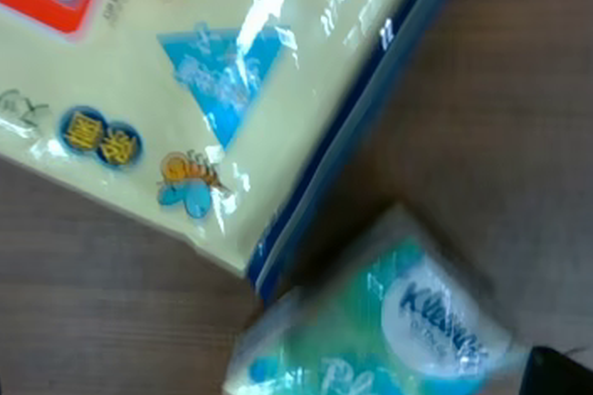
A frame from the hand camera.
Euclidean distance to the snack packet seen at (146, 26) from fingertips:
78 mm
